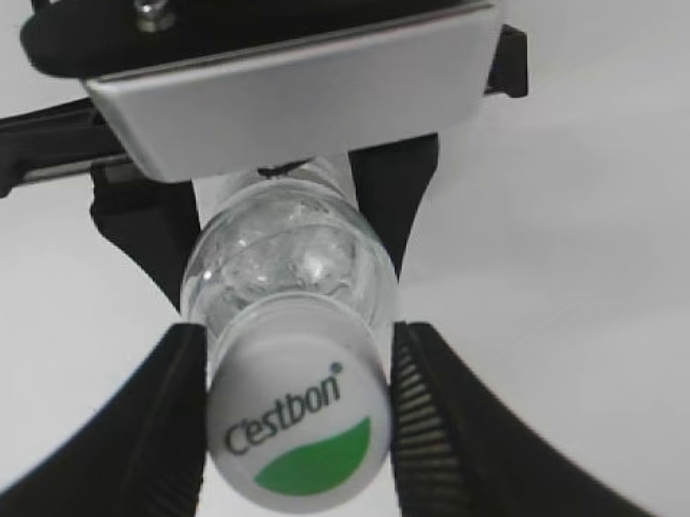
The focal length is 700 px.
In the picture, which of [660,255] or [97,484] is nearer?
[97,484]

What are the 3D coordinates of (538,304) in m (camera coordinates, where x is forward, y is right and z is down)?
(0.299, 0.080, 0.019)

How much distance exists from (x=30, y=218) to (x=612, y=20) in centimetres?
23.9

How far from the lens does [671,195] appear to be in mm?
291

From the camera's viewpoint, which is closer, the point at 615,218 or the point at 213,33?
the point at 213,33

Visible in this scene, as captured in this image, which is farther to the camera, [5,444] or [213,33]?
[5,444]

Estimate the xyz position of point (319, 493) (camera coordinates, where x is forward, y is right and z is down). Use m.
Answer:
(0.116, -0.004, 0.038)

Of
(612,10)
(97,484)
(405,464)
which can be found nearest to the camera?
(97,484)

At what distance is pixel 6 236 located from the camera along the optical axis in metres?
0.28

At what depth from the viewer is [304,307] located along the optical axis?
0.393 ft

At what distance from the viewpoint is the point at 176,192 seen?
0.659 ft

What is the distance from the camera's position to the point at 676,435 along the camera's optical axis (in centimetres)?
31.5

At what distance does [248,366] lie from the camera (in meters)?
0.11

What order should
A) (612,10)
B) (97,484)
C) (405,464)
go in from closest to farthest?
1. (97,484)
2. (405,464)
3. (612,10)

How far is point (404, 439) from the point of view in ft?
0.36

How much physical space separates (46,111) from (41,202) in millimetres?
81

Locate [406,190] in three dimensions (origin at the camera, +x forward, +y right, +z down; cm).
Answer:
(20.8, 1.8, -2.0)

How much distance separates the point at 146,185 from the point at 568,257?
177mm

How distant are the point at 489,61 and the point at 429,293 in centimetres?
17.6

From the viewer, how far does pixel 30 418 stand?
296 mm

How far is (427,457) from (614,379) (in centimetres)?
23.6

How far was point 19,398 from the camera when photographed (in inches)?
11.55

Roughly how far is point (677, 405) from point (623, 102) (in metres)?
0.13
